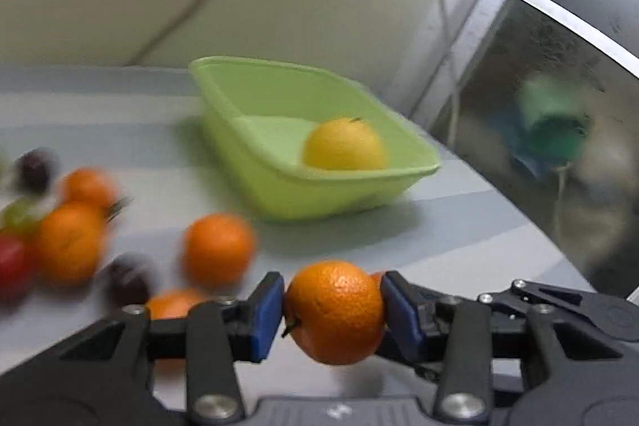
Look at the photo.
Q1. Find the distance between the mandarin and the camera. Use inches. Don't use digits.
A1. five inches

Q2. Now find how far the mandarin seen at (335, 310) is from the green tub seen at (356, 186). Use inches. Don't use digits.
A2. seven inches

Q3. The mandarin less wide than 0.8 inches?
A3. no

